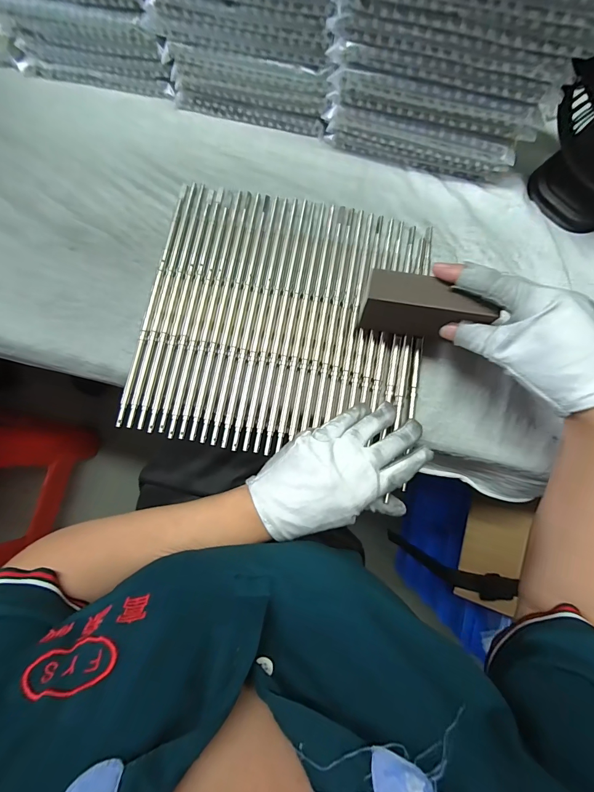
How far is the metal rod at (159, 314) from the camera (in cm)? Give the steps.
Edges: (205, 188), (150, 433)
Real span ≈ 24.8 cm
Apparent span = √((205 − 150)² + (433 − 188)²) = 251 px
Focal length ≈ 350 px
Distance = focal length × real span ÷ apparent span = 350 × 24.8 ÷ 251 = 34.6 cm
